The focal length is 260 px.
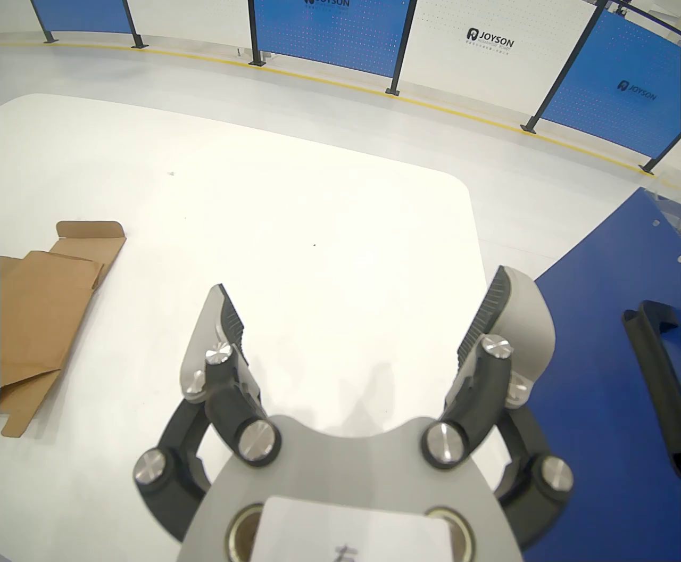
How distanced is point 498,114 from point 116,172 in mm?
3261

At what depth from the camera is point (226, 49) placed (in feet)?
8.838

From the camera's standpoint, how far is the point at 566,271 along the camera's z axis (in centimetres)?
32.2

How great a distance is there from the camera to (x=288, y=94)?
238.0 centimetres

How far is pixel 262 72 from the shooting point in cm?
264.6

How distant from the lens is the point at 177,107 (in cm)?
200.5

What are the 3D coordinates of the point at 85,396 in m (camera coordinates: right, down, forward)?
(-0.216, 0.105, 0.193)

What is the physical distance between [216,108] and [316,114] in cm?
84.1

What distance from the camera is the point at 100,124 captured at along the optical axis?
43.7 centimetres

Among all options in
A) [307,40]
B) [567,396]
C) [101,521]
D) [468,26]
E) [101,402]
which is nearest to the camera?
[101,521]

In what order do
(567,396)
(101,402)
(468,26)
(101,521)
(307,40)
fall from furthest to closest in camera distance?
(307,40)
(468,26)
(567,396)
(101,402)
(101,521)

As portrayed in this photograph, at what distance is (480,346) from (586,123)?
3.551 meters

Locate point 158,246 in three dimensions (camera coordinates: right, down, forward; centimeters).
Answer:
(-22.2, -2.9, 29.4)

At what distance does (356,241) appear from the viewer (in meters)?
0.343

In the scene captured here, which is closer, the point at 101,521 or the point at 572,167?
the point at 101,521

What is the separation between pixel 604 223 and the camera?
286mm

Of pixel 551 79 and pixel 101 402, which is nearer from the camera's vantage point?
pixel 101 402

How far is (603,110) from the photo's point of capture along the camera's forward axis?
7.285 ft

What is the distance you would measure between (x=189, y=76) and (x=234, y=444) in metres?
3.428

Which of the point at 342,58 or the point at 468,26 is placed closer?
the point at 468,26

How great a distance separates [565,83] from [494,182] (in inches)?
54.76

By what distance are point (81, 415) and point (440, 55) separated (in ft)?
10.742

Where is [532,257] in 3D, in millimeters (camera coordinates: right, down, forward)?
(1072, -72, 1444)
